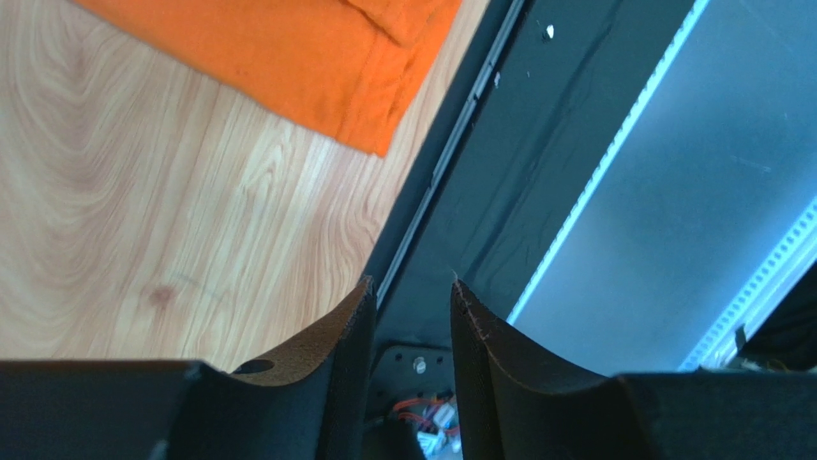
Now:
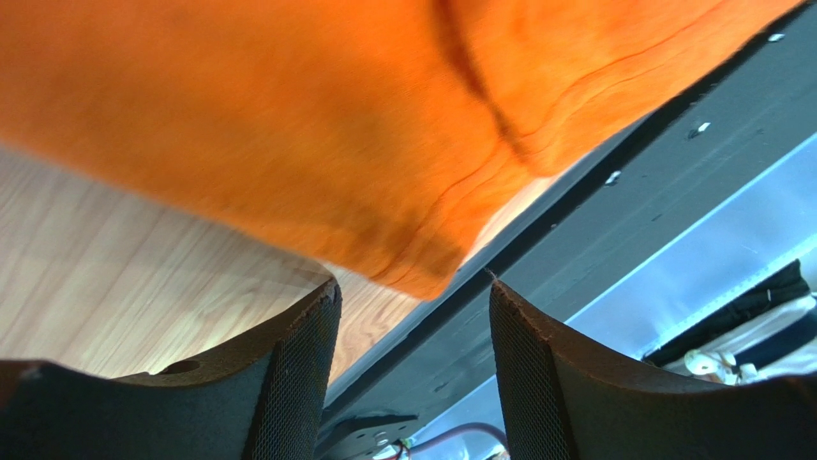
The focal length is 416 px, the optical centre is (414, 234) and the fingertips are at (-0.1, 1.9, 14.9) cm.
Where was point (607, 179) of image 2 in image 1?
[494, 81]
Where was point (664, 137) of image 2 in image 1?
[522, 34]
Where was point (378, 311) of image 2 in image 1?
[364, 201]
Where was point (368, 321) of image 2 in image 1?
[359, 213]
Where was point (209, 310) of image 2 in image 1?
[248, 185]
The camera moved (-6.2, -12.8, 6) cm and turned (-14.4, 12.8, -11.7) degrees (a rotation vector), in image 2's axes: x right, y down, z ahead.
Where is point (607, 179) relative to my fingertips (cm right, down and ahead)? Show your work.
In image 1: (494, 81)
Lens distortion: small
With the camera's turn undone = (494, 81) rotated by (14.4, -12.8, 11.7) degrees = (448, -33)
Disparity in y = -33 - 179 = -212 px
Pixels from centre = -33 - 234 = -267 px
Depth = (focal length * move down - pixels from centre * move ahead) / disparity = (416 * (-12.8) - (-267) * 6) / (-212) = (-5324.8 - (-1602)) / (-212) = -3722.8 / (-212) = 17.6 cm
Right of the camera = (x - centre x) * depth / focal length = (607 - 414) * 17.6 / 416 = 8.2 cm
Down from the camera = (y - centre y) * depth / focal length = (179 - 234) * 17.6 / 416 = -2.3 cm
Offset = (right, down, depth) - fingertips = (8.2, -2.3, 17.6) - (-0.1, 1.9, 14.9) = (8.3, -4.2, 2.7) cm
Between the fingers? no
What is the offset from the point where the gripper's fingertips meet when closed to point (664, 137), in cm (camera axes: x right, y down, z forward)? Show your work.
In image 1: (522, 34)
Lens distortion: small
With the camera's turn undone = (522, 34) rotated by (14.4, -12.8, 11.7) degrees = (490, -80)
Disparity in y = -80 - 137 = -217 px
Pixels from centre = -80 - 234 = -314 px
Depth = (focal length * move down - pixels from centre * move ahead) / disparity = (416 * (-12.8) - (-314) * 6) / (-217) = (-5324.8 - (-1884)) / (-217) = -3440.8 / (-217) = 15.9 cm
Right of the camera = (x - centre x) * depth / focal length = (664 - 414) * 15.9 / 416 = 9.6 cm
Down from the camera = (y - centre y) * depth / focal length = (137 - 234) * 15.9 / 416 = -3.7 cm
Offset = (right, down, depth) - fingertips = (9.6, -3.7, 15.9) - (-0.1, 1.9, 14.9) = (9.7, -5.6, 1.0) cm
Between the fingers? no
